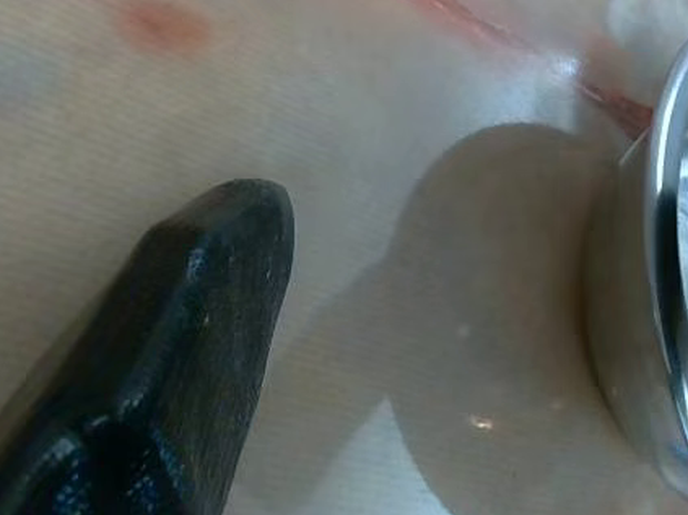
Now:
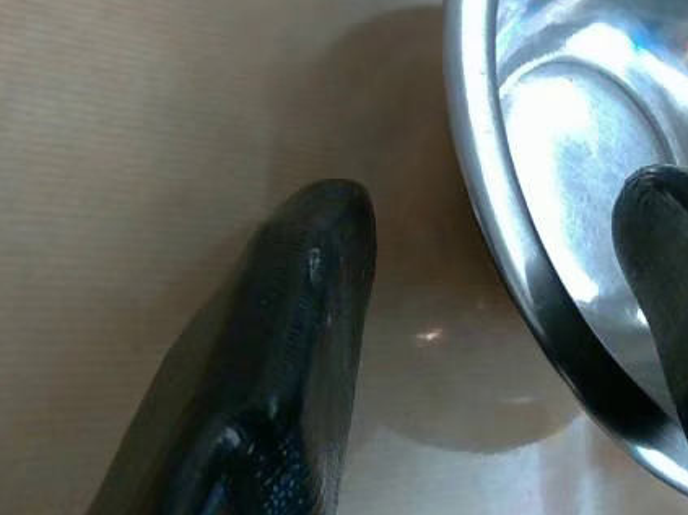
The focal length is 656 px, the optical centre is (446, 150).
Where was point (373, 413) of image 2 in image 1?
[492, 467]
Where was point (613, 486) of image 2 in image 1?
out of view
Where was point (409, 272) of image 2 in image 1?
[534, 347]
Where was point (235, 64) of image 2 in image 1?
[430, 138]
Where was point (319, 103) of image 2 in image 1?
[486, 185]
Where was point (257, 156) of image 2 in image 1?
[437, 219]
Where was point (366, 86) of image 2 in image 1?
[521, 179]
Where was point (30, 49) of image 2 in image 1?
[292, 93]
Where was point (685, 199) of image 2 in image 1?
on the gripper
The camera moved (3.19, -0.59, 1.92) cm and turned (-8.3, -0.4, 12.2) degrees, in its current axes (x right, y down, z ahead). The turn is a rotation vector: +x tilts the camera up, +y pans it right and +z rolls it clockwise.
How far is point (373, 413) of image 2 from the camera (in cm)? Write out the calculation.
In image 1: (492, 467)
Lens distortion: small
With the camera's turn undone = (492, 467) rotated by (8.3, 0.4, -12.2) degrees = (547, 342)
Disparity in x = 547 - 373 = 174 px
Pixels from centre = 547 - 446 = 101 px
Depth = (focal length * move right - pixels from centre * move ahead) / disparity = (656 * 3.19 - 101 * 1.92) / 174 = (2092.64 - 193.92) / 174 = 1898.72 / 174 = 10.9 cm
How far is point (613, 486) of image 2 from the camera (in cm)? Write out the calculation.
In image 1: out of view, so can't triangulate
Estimated depth ~ 13.0 cm
